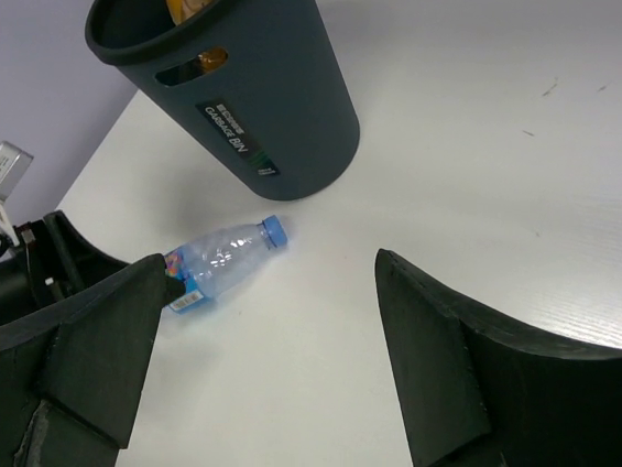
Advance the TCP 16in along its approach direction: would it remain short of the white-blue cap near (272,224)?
No.
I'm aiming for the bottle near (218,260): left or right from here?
Left.
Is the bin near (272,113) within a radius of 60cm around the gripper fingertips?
Yes.
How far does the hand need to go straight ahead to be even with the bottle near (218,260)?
160mm.
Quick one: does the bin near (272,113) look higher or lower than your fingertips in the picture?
Higher.
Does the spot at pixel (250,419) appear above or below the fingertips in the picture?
Below.
